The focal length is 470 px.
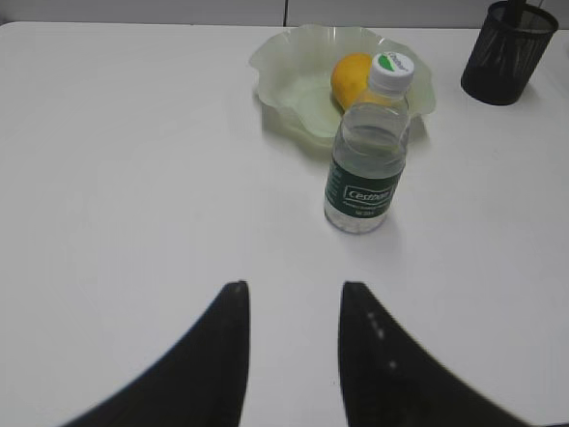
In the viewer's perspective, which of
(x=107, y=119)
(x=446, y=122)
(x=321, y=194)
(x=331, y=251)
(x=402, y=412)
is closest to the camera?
(x=402, y=412)

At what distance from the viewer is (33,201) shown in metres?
0.443

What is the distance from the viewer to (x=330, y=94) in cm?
58.6

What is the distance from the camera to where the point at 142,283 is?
0.398m

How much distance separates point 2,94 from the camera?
53.9cm

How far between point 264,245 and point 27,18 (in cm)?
48.5

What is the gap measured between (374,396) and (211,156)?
43.8 centimetres

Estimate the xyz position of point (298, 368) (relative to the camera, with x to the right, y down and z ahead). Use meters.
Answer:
(0.010, 0.116, 0.363)

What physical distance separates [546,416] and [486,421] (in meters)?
0.354

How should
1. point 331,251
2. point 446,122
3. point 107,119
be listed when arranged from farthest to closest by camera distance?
point 446,122, point 107,119, point 331,251

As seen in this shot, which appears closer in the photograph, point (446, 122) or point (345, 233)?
point (345, 233)

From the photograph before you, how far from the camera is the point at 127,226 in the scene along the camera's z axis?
43.4 centimetres

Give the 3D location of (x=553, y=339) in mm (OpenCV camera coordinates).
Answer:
(218, 102, 397)

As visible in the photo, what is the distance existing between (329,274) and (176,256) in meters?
0.135

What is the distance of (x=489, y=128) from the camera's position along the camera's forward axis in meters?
0.570

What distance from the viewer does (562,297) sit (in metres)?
0.424

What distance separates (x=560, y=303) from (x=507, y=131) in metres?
0.233

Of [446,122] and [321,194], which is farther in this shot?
[446,122]

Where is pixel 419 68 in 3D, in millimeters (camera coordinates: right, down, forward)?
(158, -170, 550)

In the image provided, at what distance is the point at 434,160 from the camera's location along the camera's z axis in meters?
0.525

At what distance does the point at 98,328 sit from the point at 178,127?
0.243 m

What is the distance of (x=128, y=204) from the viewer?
0.451 metres
